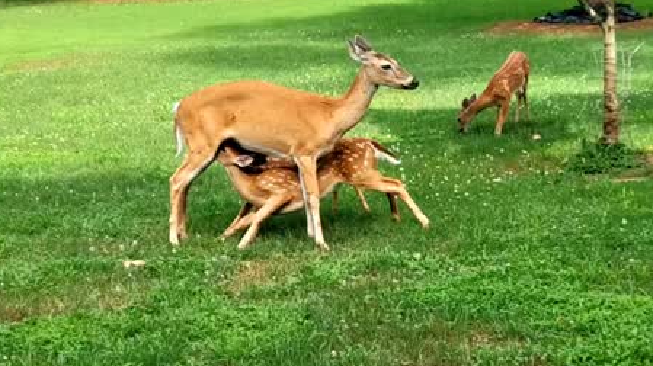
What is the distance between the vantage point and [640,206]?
893 cm

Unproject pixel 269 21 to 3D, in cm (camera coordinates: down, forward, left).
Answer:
(-386, 2904, 135)

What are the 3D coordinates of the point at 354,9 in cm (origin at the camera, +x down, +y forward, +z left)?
(-443, 3103, -70)

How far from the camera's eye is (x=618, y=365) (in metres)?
5.67

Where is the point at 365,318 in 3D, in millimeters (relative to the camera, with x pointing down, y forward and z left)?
(723, 6483, -209)

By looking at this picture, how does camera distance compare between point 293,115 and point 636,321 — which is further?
point 293,115

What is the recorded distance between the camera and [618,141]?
1107 cm

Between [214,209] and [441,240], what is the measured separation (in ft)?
7.11

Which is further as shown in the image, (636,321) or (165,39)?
(165,39)

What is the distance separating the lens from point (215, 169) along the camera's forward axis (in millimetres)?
11248

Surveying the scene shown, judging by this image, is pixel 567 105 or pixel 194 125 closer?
pixel 194 125

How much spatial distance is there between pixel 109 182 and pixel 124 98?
20.1 feet

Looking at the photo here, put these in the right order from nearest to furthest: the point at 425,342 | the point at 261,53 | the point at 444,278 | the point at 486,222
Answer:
the point at 425,342 < the point at 444,278 < the point at 486,222 < the point at 261,53

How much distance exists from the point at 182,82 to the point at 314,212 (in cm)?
1048

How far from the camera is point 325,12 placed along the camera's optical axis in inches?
1213

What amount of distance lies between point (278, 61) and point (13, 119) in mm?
6400

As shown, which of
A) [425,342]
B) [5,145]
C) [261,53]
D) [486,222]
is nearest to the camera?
[425,342]

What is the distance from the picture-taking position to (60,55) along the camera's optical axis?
22.9 metres

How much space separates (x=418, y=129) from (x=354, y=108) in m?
5.05

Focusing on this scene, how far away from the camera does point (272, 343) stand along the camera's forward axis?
6.15 meters

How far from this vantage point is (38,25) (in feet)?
97.0

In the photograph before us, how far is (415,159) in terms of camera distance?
11.5m

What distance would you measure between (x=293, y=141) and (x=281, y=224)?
972mm
